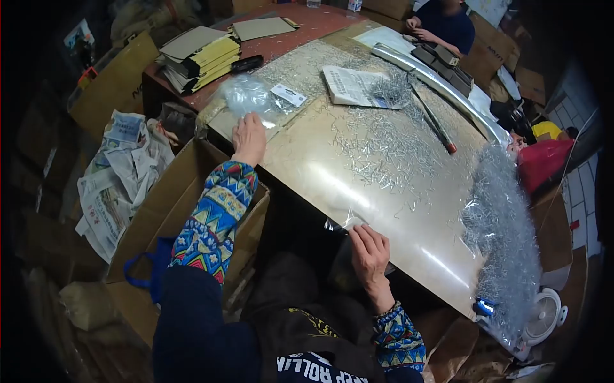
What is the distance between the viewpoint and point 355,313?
1.760 feet

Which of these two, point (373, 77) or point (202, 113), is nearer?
point (202, 113)

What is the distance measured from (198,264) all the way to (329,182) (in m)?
0.32

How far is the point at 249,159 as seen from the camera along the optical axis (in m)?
0.38

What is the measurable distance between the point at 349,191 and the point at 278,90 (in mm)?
352

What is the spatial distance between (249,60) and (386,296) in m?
0.81

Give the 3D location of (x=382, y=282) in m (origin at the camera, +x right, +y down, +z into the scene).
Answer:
(0.158, 0.186, 0.377)

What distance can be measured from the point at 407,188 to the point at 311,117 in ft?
1.04

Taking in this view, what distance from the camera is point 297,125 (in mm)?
490

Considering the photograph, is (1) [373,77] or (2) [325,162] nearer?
(2) [325,162]

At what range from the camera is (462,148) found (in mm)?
527

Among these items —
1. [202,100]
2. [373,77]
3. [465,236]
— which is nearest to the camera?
[465,236]

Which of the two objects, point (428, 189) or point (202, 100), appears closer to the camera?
point (428, 189)

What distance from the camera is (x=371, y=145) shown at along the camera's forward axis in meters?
0.49

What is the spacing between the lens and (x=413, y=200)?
44.6 cm

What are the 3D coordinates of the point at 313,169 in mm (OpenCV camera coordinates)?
(10, -63, 453)

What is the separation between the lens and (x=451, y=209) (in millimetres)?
446

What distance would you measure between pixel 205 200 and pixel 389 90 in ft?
1.93

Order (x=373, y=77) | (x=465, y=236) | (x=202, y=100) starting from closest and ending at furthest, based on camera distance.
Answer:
(x=465, y=236)
(x=202, y=100)
(x=373, y=77)

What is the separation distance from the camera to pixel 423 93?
592 millimetres

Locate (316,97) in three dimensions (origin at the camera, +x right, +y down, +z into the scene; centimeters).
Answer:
(2.2, -29.4, 52.7)

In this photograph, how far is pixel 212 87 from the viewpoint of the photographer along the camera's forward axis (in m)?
0.53

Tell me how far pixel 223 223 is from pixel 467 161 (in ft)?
2.42
